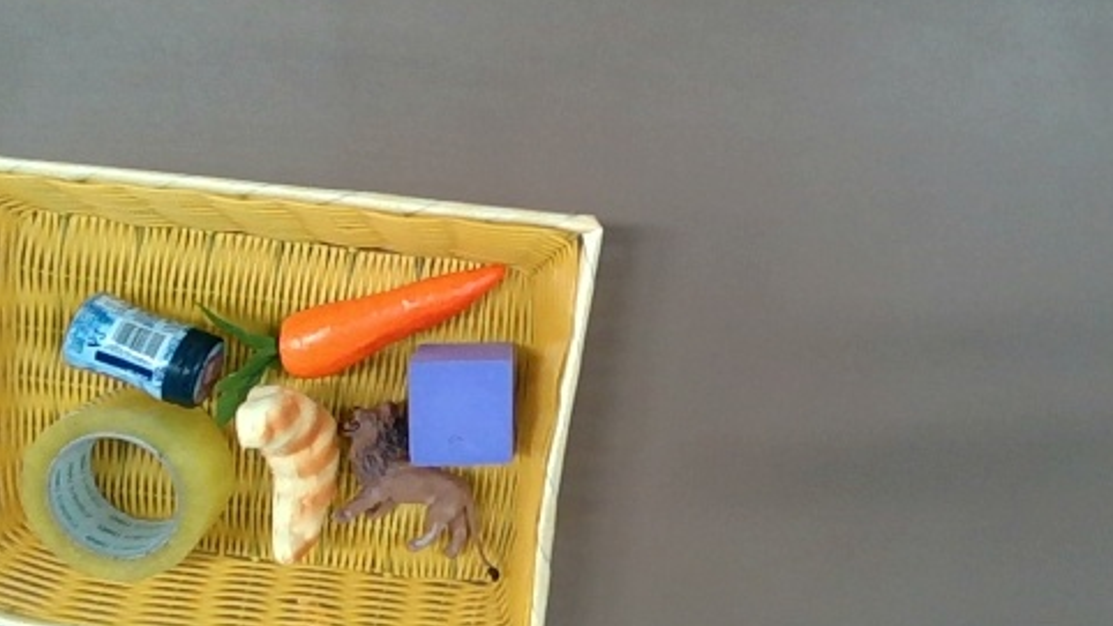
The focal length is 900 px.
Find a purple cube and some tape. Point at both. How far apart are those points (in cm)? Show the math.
Purple cube: at (462, 384), depth ≈ 51.4 cm
Tape: at (86, 532), depth ≈ 55.3 cm
Offset across the image ≈ 25.8 cm
Depth offset = 55.3 - 51.4 = 3.9 cm
Total distance = √(offset across the image² + depth offset²) = √(25.8² + 3.9²) = 26.1 cm
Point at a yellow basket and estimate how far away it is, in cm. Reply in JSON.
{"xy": [1, 243], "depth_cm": 54.0}
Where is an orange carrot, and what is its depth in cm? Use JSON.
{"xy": [324, 338], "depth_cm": 53.2}
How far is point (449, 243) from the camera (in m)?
0.53
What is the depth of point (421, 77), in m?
0.54
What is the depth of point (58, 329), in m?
0.56
